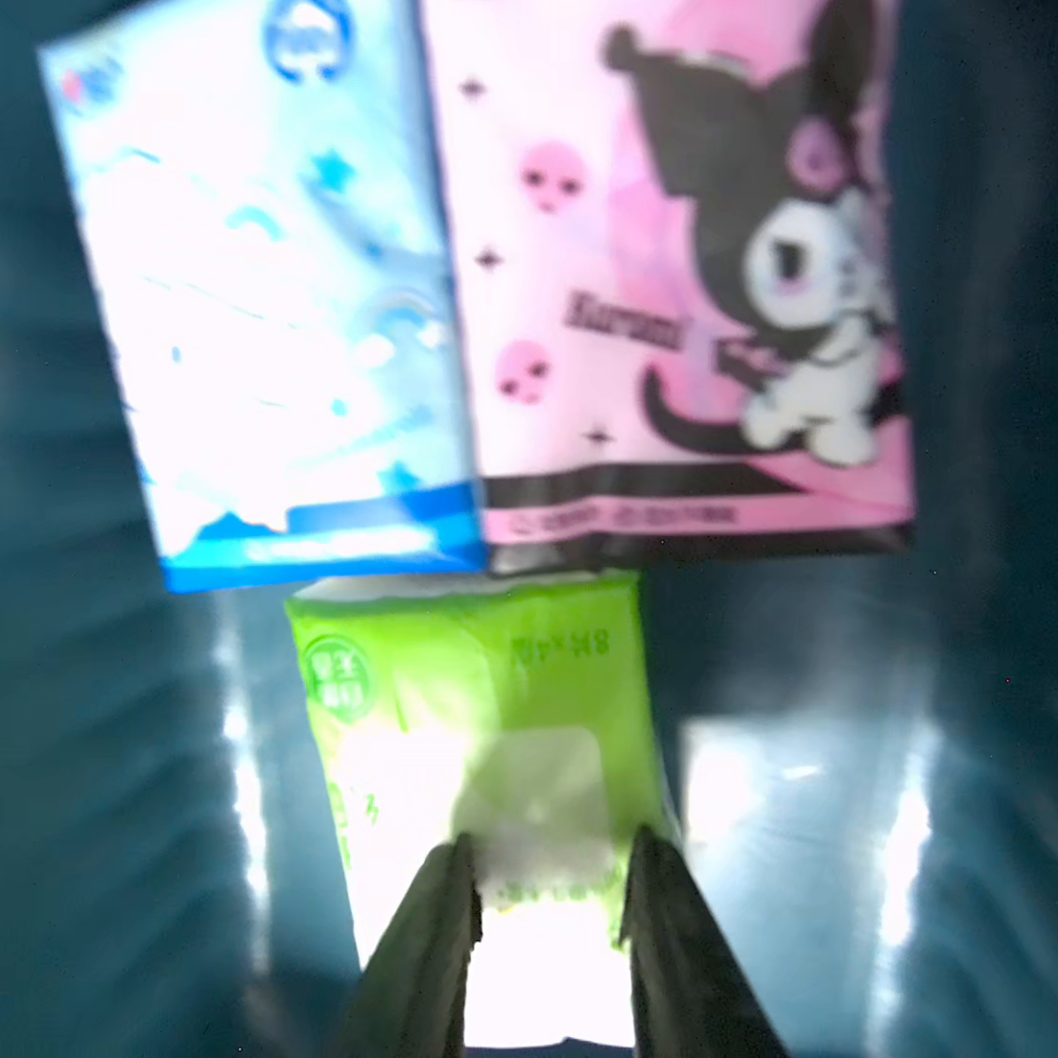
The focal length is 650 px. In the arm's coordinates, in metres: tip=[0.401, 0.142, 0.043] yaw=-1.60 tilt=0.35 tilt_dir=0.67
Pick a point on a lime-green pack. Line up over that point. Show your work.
Lime-green pack: at (478, 705)
Spot straight below the gripper: (546, 866)
Gap right in the image ≈ -0.010 m
Gap up in the image ≈ 0.025 m
Image right, in the arm's axes = (cos(yaw), sin(yaw)) = (cos(-1.60), sin(-1.60)) = (-0.029, -1.000)
Image up, in the arm's axes = (-sin(yaw), cos(yaw)) = (1.000, -0.029)
Move = gap right × image right + gap up × image up = -0.010 × (-0.029, -1.000) + 0.025 × (1.000, -0.029) = (0.025, 0.009) m
New position = tip + move = (0.401, 0.142) + (0.025, 0.009) = (0.426, 0.151) m
Length of the move = √(0.025² + 0.009²) = 0.027 m
Lined up already (within 0.02 m)? 0.027 ≥ 0.02, so no
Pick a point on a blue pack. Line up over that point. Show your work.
Blue pack: at (269, 285)
Spot straight below the gripper: (546, 866)
Gap right in the image ≈ -0.037 m
Gap up in the image ≈ 0.077 m
Image right, in the arm's axes = (cos(yaw), sin(yaw)) = (cos(-1.60), sin(-1.60)) = (-0.029, -1.000)
Image up, in the arm's axes = (-sin(yaw), cos(yaw)) = (1.000, -0.029)
Move = gap right × image right + gap up × image up = -0.037 × (-0.029, -1.000) + 0.077 × (1.000, -0.029) = (0.078, 0.035) m
New position = tip + move = (0.401, 0.142) + (0.078, 0.035) = (0.479, 0.177) m
Length of the move = √(0.078² + 0.035²) = 0.085 m
Lined up already (within 0.02 m)? 0.085 ≥ 0.02, so no
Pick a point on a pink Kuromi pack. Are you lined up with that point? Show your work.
Pink Kuromi pack: at (676, 236)
Spot straight below the gripper: (546, 866)
Gap right in the image ≈ 0.015 m
Gap up in the image ≈ 0.081 m
Image right, in the arm's axes = (cos(yaw), sin(yaw)) = (cos(-1.60), sin(-1.60)) = (-0.029, -1.000)
Image up, in the arm's axes = (-sin(yaw), cos(yaw)) = (1.000, -0.029)
Move = gap right × image right + gap up × image up = 0.015 × (-0.029, -1.000) + 0.081 × (1.000, -0.029) = (0.081, -0.017) m
New position = tip + move = (0.401, 0.142) + (0.081, -0.017) = (0.482, 0.125) m
Length of the move = √(0.081² + (-0.017)²) = 0.083 m
Lined up (within 0.02 m)? 0.083 ≥ 0.02, so no
